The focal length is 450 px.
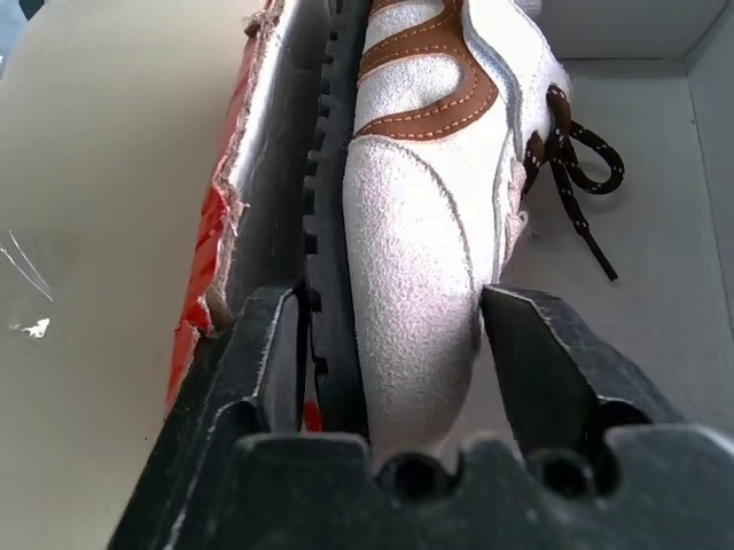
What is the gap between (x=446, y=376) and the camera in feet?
0.287

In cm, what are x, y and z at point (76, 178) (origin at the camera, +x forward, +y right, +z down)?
(19.7, -12.5, -4.3)

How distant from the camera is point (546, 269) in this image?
16.1 cm

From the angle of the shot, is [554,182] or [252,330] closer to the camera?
[252,330]

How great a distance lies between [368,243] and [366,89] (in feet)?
0.158

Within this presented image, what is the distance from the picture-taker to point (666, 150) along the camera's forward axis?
17.5cm

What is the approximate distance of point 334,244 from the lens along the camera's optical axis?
92 millimetres

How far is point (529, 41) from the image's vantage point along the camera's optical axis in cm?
12.0

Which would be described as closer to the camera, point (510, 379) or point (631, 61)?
point (510, 379)

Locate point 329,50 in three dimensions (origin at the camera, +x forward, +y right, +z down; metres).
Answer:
(0.119, -0.008, -0.060)

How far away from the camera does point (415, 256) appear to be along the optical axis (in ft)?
0.290

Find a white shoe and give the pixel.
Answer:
(418,218)

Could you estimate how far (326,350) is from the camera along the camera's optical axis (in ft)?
0.274

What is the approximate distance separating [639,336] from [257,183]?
0.432 ft

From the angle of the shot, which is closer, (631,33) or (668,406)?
(668,406)

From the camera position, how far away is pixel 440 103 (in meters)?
0.108

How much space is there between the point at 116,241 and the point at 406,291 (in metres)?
0.147

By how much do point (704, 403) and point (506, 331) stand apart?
0.095 meters
